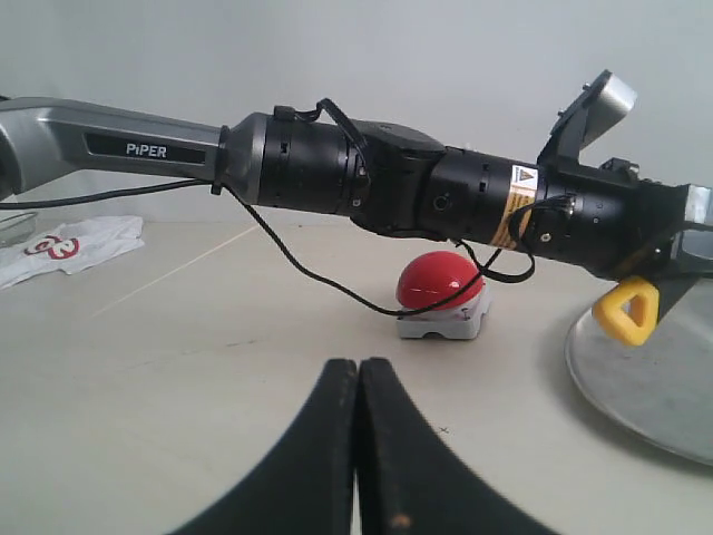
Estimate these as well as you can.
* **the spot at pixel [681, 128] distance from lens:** 59.4 cm
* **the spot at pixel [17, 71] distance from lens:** 114.2 cm
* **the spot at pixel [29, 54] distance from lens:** 109.6 cm
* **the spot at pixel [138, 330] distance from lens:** 78.3 cm
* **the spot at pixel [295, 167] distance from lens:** 34.8 cm
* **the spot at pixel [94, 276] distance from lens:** 107.4 cm
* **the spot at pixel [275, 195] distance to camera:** 35.8 cm
